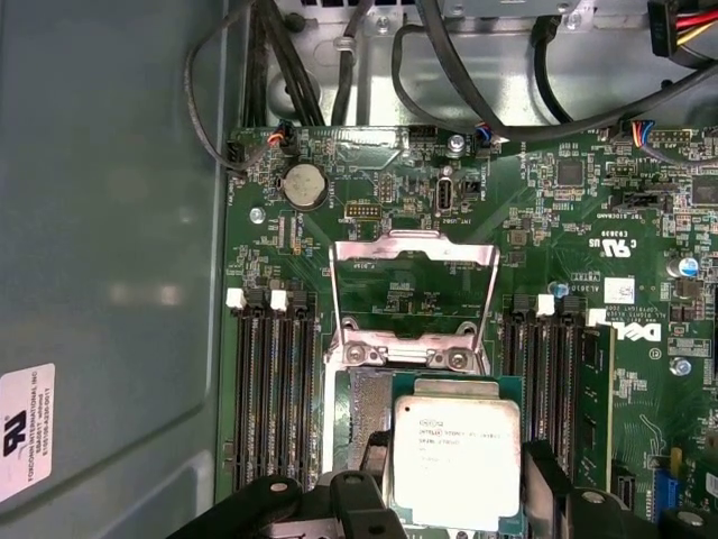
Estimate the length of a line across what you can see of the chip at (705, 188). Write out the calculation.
Actual size ~ 1.3 cm
Edges: (705, 176), (705, 204)
Size in the image = 204 - 176 = 28 px
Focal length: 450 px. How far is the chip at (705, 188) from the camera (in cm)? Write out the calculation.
Depth = focal length * actual size / size in the image = 450 * 1.3 / 28 = 20.9 cm
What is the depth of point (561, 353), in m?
0.195
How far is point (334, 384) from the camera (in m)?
0.210
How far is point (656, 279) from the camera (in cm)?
19.7
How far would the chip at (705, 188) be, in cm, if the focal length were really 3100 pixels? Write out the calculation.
Depth = focal length * actual size / size in the image = 3100 * 1.3 / 28 = 143.9 cm
